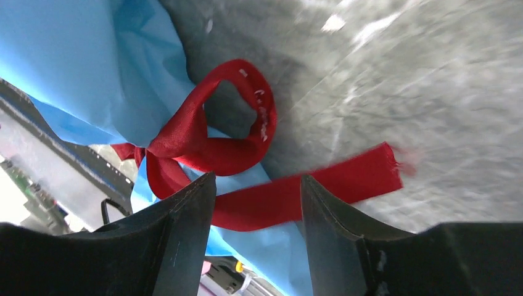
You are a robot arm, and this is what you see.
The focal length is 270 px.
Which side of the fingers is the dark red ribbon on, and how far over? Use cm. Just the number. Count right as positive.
+0.2

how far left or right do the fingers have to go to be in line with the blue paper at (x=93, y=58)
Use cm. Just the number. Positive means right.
-7.1

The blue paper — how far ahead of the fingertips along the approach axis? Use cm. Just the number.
2.4

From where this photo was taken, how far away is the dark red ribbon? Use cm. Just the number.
16.5

